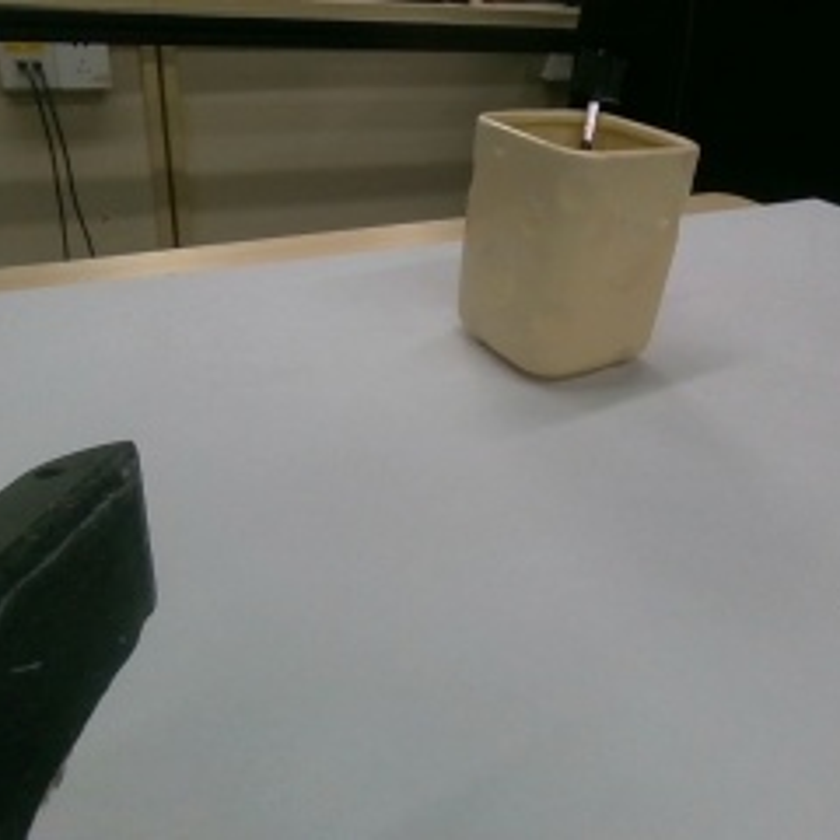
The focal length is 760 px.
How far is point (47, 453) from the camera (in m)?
0.286
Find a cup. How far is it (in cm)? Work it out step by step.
Position in the image: (572, 211)
Edge pixels: (553, 375), (585, 153)
Size in pixels = √((585 - 553)² + (375 - 153)²) = 224 px
True size ≈ 10.0 cm
Depth = focal length × true size / size in pixels = 760 × 10.0 / 224 = 33.9 cm
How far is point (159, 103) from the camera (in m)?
1.357
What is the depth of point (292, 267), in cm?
46.2
